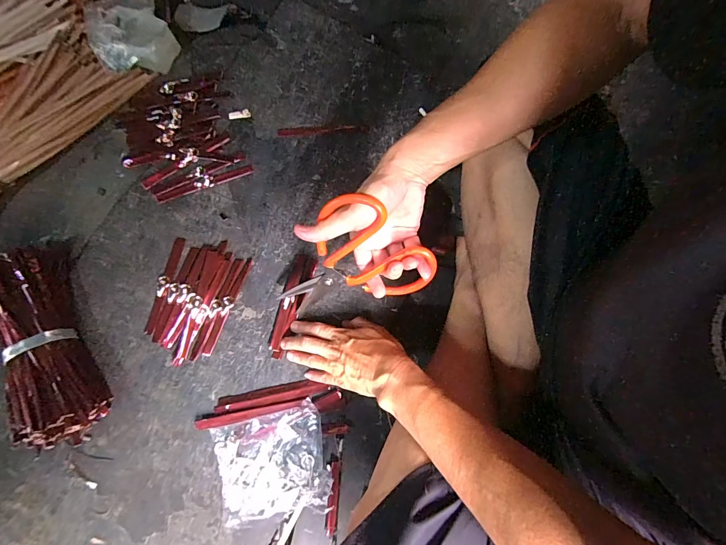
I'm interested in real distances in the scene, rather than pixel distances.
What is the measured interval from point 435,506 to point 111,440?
0.42 meters

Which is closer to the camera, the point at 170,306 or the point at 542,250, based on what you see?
the point at 542,250

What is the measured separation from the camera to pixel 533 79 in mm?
316

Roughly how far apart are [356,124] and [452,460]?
0.48m

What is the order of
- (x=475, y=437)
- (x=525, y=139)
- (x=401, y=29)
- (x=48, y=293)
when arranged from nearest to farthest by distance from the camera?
(x=475, y=437)
(x=525, y=139)
(x=48, y=293)
(x=401, y=29)

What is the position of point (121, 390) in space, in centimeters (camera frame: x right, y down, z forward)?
(-32.1, 15.7, 48.4)

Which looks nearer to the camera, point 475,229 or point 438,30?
point 475,229

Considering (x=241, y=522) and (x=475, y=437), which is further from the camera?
(x=241, y=522)

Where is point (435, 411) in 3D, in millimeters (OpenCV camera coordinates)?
(68, 130, 341)

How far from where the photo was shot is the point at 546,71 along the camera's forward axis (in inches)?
12.21

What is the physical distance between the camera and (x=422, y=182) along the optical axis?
382 millimetres

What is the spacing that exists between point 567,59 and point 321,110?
1.201 feet

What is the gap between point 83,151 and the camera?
58.1 cm

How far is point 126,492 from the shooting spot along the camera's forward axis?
457 millimetres

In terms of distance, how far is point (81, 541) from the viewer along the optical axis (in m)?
0.44

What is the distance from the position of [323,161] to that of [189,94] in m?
0.23

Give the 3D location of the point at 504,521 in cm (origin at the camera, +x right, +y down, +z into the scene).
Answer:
(10.3, 18.2, 26.6)

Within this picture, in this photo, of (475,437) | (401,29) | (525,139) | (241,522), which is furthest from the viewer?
(401,29)

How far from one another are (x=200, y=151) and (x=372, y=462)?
1.653 ft

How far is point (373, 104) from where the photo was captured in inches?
22.84

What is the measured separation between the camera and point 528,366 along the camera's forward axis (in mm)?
425

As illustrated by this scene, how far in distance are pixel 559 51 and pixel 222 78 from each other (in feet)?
1.60

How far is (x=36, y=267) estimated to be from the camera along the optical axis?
0.49 meters
